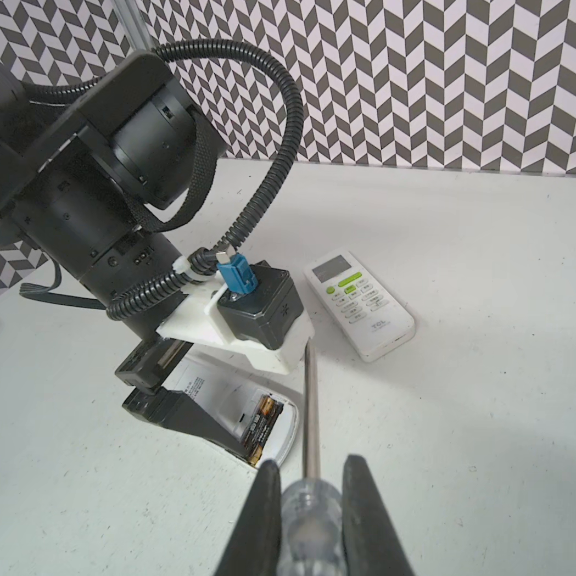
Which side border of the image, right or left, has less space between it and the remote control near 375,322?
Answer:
right
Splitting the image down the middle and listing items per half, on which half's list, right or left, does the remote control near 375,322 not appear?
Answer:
left
